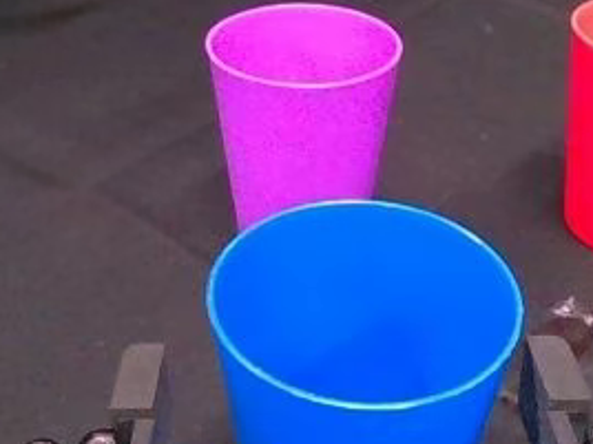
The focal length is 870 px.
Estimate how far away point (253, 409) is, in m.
0.17
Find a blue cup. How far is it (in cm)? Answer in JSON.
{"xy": [361, 376], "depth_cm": 22.7}
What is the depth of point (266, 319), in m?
0.21
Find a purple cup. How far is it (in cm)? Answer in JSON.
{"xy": [304, 111], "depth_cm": 26.2}
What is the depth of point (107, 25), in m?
0.49
